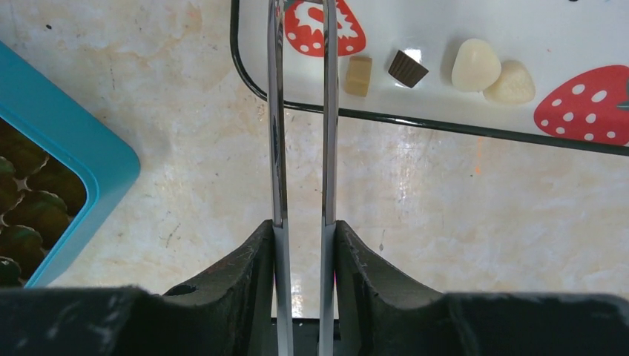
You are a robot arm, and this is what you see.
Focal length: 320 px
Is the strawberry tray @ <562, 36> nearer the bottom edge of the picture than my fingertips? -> No.
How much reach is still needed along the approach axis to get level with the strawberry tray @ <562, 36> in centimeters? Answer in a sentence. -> The approach depth from the fingertips to the strawberry tray @ <562, 36> is about 13.7 cm.
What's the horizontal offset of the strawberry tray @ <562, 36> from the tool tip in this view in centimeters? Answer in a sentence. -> Laterally, the strawberry tray @ <562, 36> lies away from the gripper tips by 17.6 cm right.
